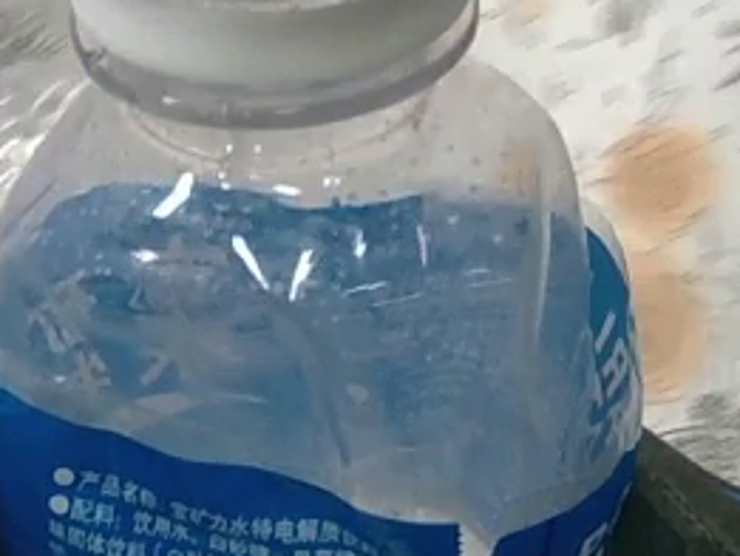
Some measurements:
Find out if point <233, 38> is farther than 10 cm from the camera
no

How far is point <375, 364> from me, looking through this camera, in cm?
8.9

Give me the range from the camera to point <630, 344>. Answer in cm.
10.8

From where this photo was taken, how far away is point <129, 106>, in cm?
8.5

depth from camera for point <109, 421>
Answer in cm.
9.3

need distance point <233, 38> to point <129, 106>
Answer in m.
0.014

